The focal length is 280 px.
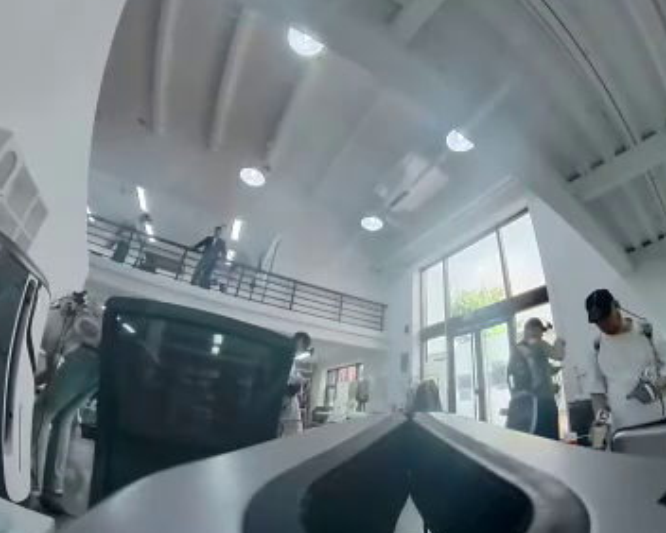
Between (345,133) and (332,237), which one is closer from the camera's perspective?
(345,133)

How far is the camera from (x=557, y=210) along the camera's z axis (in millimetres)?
1833

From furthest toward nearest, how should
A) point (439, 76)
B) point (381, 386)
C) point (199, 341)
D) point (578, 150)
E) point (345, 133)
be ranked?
1. point (381, 386)
2. point (345, 133)
3. point (578, 150)
4. point (439, 76)
5. point (199, 341)

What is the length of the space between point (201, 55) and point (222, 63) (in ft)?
1.409

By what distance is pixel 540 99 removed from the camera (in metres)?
1.316

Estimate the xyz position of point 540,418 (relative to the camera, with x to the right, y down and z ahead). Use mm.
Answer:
(1635, 1298, 1741)

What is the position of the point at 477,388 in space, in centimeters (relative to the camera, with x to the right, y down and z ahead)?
(253.9, 227.8, 443.6)

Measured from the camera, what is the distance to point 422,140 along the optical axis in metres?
4.755

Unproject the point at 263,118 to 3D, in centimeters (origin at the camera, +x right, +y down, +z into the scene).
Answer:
(-148.8, -295.1, 549.7)

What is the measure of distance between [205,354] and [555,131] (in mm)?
2305

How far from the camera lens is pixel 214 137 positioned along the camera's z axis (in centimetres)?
601.9

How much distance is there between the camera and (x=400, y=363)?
631.3 cm

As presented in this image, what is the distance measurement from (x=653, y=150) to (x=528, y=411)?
2.362m

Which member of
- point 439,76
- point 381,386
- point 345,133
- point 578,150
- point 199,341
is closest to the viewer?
point 199,341

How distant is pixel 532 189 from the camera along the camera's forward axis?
1722 mm

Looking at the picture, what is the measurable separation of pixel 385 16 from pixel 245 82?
468.0 cm

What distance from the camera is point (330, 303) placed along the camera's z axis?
686.9cm

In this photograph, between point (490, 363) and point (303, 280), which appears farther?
point (303, 280)

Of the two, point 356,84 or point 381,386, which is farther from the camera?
point 381,386

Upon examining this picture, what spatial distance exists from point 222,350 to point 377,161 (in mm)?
5422

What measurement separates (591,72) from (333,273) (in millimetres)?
6517

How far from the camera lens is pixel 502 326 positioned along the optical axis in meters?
4.319

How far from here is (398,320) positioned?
22.441ft
